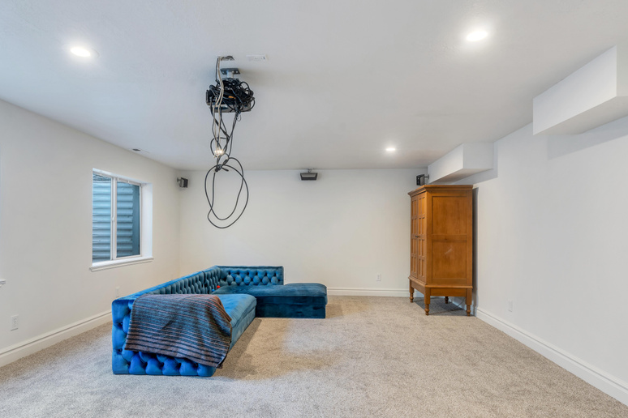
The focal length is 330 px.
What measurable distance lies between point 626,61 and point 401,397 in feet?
8.34

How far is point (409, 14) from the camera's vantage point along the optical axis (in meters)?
1.78

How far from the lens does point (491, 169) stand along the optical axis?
439 cm

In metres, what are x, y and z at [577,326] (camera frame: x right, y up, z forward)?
(2.17, -0.99, 2.83)

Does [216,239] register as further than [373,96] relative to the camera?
Yes

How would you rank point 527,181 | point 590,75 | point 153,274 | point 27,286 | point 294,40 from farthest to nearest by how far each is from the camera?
point 153,274
point 527,181
point 27,286
point 590,75
point 294,40

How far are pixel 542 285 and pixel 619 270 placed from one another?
2.88 feet

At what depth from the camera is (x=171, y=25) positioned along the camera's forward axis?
70.1 inches

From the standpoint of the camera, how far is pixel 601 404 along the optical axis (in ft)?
7.55

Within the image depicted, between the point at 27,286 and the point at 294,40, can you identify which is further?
the point at 27,286

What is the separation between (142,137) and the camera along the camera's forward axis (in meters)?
3.86

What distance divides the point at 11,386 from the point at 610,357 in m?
4.43

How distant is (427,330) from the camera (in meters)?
3.91

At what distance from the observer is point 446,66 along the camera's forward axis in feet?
7.64

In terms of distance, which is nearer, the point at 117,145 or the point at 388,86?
the point at 388,86

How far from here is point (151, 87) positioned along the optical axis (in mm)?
2533

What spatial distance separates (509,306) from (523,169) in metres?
1.55

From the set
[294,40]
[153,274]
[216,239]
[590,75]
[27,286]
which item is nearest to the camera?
[294,40]

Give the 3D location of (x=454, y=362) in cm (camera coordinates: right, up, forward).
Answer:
(125, -139, 294)

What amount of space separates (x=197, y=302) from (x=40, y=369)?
4.85 feet

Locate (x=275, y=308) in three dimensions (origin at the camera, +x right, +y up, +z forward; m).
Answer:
(-0.54, -1.35, 4.31)

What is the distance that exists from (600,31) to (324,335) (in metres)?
3.23

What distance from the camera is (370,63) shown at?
226cm
